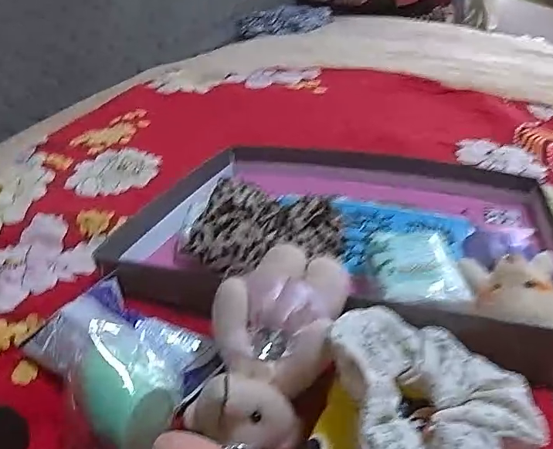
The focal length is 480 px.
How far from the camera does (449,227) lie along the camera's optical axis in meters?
0.368

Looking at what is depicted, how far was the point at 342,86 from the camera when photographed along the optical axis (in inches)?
27.51

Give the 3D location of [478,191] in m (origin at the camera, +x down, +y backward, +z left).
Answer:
(-0.038, -0.415, -0.186)

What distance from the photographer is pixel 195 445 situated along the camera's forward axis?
0.174 metres

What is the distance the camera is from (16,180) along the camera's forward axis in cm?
49.4

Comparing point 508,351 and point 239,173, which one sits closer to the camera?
point 508,351

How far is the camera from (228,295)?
0.759 feet

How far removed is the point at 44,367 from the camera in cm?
25.4

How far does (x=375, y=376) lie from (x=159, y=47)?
3.599ft

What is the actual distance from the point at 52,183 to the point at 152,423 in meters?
0.376

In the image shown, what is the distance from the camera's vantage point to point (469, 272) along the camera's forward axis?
268 millimetres

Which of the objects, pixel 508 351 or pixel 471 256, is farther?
pixel 471 256

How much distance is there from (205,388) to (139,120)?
50.9cm

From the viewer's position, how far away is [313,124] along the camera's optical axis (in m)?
0.584

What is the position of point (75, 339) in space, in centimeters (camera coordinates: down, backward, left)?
(6.0, -24.2, 11.2)

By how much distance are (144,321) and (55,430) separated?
78 millimetres

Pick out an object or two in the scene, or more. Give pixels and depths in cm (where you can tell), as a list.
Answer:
- white scrunchie (437, 410)
- pale pink bunny toy (267, 363): 21.3 cm

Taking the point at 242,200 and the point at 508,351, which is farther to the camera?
the point at 242,200
